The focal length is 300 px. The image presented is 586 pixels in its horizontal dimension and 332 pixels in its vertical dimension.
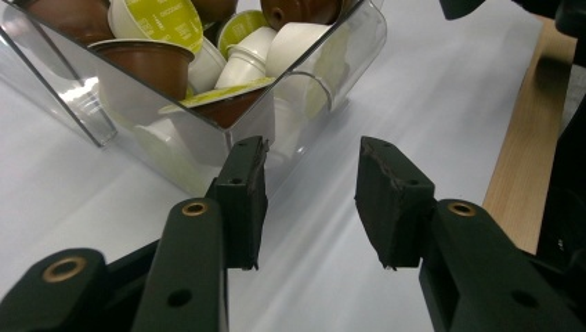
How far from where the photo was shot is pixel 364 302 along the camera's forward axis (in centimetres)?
16.1

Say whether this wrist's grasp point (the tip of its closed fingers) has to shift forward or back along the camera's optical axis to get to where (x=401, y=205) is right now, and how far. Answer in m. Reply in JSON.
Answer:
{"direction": "back", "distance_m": 0.041}

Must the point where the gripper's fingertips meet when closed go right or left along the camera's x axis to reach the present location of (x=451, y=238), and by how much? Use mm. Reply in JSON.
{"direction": "right", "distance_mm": 21}

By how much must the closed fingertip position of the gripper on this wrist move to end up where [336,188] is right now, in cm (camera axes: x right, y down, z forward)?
(1.9, 1.3, 8.8)

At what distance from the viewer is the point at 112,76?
0.117 meters

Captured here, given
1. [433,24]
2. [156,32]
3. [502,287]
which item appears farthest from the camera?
[433,24]

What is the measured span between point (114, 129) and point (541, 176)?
299 mm

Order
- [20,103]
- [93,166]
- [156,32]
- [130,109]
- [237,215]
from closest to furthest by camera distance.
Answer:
[237,215], [130,109], [156,32], [93,166], [20,103]

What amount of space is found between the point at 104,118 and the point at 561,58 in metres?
0.401

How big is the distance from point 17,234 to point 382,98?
0.869ft

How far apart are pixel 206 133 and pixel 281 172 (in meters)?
0.085

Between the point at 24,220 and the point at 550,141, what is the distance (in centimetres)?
37.3

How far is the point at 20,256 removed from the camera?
6.64 inches

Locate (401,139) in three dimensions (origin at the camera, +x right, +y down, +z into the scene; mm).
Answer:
(81, -20, 224)

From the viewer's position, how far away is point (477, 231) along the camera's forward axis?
6.1 cm

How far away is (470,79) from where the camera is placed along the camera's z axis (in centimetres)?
26.5

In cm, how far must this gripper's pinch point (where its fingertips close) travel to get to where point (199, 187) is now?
8.0

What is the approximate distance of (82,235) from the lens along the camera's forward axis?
17.6cm

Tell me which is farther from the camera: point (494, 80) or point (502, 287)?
point (494, 80)

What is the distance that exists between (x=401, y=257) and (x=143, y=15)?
169 millimetres

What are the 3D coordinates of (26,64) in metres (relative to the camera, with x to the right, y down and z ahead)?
(-0.135, -0.052, 0.151)

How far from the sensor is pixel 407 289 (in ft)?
0.541

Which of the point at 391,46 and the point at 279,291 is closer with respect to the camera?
the point at 279,291

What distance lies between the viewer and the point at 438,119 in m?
0.236

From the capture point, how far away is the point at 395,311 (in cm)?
15.9

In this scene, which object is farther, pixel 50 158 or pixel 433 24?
pixel 433 24

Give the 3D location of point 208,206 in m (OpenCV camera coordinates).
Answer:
(-0.020, 0.010, 0.072)
